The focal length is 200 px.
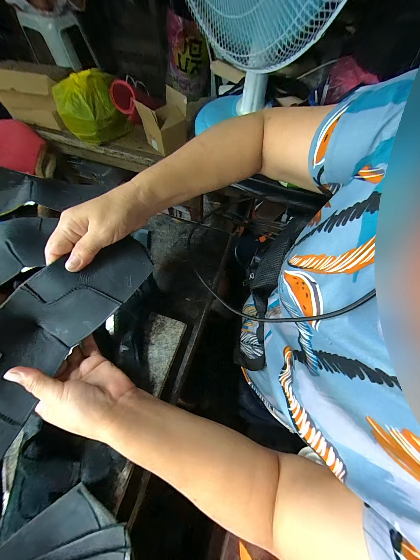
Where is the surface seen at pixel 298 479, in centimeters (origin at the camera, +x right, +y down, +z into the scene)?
(9.4, 21.2, 21.4)

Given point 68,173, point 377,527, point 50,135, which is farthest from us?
point 68,173

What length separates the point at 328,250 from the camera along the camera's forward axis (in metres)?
0.22

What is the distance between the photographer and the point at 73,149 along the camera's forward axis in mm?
1015

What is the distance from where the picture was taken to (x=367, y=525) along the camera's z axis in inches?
5.59

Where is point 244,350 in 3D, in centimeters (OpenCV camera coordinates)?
(7.2, 14.6, 42.0)

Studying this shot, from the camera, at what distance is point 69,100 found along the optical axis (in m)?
0.75

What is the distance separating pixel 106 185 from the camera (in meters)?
1.16

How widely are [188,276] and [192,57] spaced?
1912mm

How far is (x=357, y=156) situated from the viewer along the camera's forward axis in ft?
0.63

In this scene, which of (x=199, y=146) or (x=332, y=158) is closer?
(x=332, y=158)

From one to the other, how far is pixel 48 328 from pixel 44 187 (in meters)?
0.33

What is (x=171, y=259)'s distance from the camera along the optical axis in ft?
1.26

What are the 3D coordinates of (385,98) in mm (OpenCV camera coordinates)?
(145, -150, 167)

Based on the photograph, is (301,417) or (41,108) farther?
(41,108)

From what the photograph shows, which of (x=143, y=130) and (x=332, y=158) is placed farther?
(x=143, y=130)

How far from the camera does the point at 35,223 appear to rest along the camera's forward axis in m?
0.34

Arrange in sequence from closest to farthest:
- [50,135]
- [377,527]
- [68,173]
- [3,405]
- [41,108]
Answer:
1. [377,527]
2. [3,405]
3. [41,108]
4. [50,135]
5. [68,173]

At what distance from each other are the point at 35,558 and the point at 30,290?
0.28m

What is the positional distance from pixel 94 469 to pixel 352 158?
17.33 inches

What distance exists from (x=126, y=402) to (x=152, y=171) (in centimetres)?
26.4

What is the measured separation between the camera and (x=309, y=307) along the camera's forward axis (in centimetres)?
23.3

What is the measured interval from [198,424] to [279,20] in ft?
2.10
